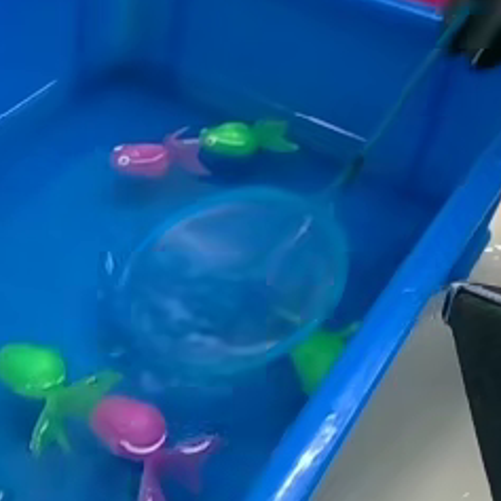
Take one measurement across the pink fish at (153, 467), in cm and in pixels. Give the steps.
Actual size ≈ 2.9 cm
Edges: (102, 443), (198, 489)
Size in the image = sqrt((198 - 102)^2 + (489 - 443)^2) = 106 px
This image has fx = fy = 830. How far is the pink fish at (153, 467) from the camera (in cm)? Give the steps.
Depth = focal length * actual size / size in the image = 830 * 2.9 / 106 = 22.7 cm
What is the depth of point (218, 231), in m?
0.293
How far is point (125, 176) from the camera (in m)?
0.323
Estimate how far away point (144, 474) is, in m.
0.226
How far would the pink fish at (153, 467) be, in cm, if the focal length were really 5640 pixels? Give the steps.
Depth = focal length * actual size / size in the image = 5640 * 2.9 / 106 = 154.3 cm
